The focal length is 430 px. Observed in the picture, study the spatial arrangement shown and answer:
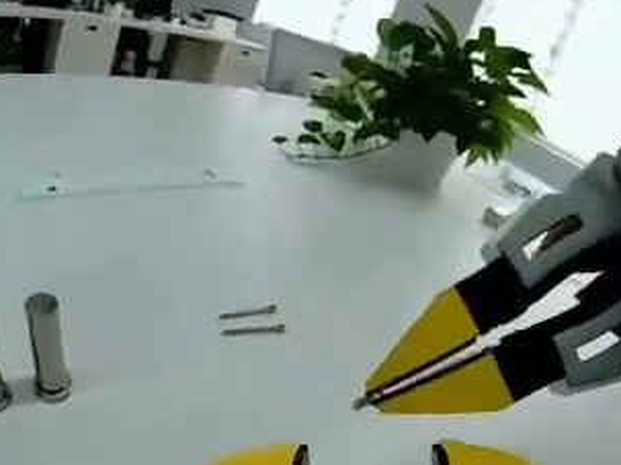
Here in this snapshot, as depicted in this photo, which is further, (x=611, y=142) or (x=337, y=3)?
(x=337, y=3)

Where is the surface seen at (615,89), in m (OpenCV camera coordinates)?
(1.689, -0.849, 1.909)

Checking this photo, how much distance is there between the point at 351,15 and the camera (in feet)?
10.904

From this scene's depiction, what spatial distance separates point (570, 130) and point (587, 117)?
0.128m

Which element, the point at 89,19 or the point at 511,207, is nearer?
the point at 511,207

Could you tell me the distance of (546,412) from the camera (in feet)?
1.108

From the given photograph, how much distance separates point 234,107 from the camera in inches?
39.00

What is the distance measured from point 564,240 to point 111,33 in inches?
116.43

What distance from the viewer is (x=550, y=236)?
0.482ft

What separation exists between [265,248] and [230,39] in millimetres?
3146

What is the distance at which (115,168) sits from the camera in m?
0.504

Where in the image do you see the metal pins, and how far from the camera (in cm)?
[50,345], 19.7 cm

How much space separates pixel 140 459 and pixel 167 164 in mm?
432

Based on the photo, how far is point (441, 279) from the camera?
52.0 centimetres

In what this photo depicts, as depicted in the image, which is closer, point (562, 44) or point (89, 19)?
point (562, 44)

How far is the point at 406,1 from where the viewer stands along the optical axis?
2805mm

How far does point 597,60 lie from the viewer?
196.7 cm

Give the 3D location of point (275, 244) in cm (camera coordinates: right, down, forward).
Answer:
(-3.7, 1.3, 46.4)
